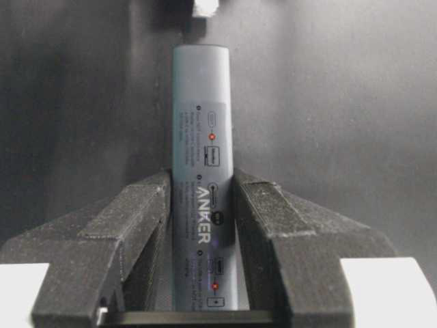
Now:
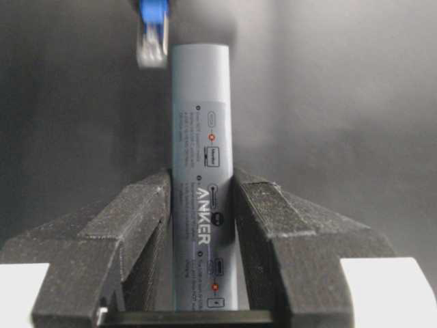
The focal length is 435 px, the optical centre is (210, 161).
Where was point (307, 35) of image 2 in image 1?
out of view
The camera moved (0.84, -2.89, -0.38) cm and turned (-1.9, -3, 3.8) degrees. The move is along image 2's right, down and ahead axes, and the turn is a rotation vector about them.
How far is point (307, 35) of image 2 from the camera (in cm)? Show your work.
Same point in image 1: out of view, so can't triangulate
Depth by eye ≈ 19.6 cm
